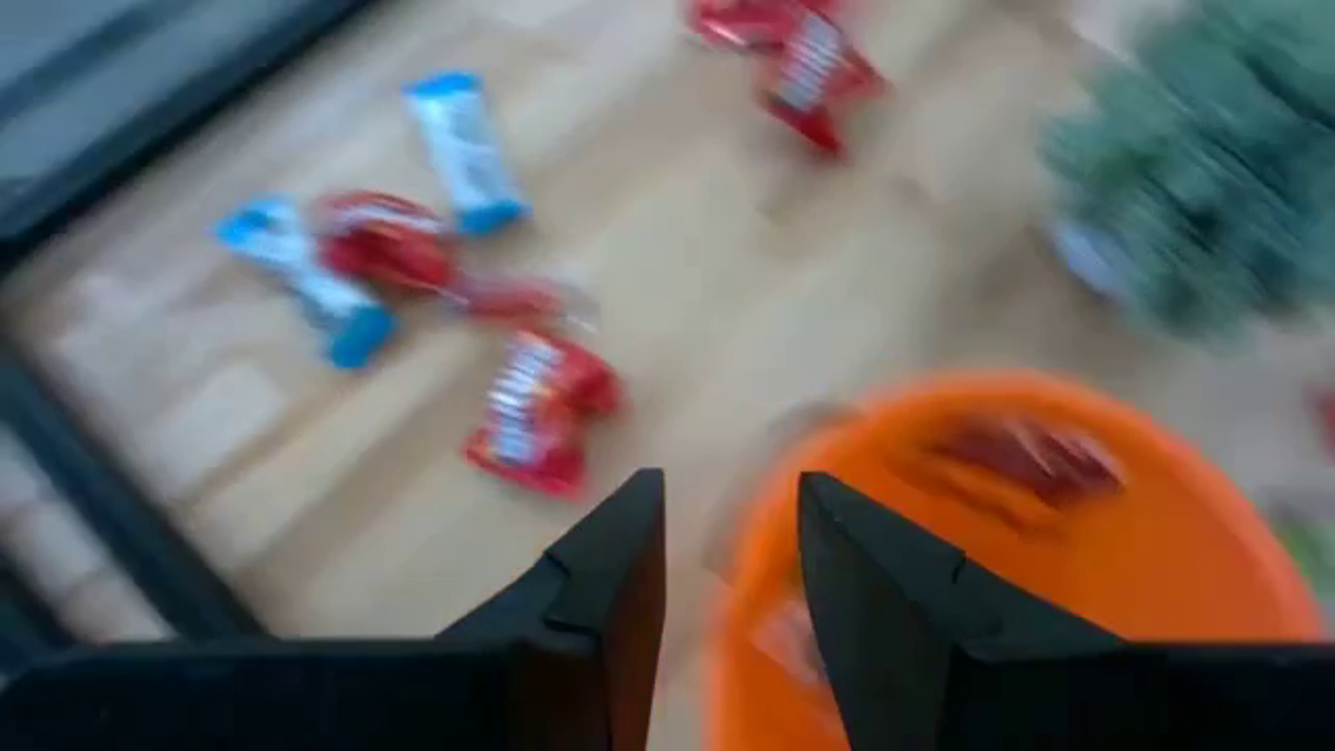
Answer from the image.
Determine whether the red packet @ (557, 386) is wider than 8.4 cm. Return a boolean. -> False
Along whichever side is longest, how long is the red packet @ (557, 386)? A rough figure will do. -> About 7 cm.
What depth does the camera see the red packet @ (557, 386) at? A rough figure will do. -> About 29 cm.
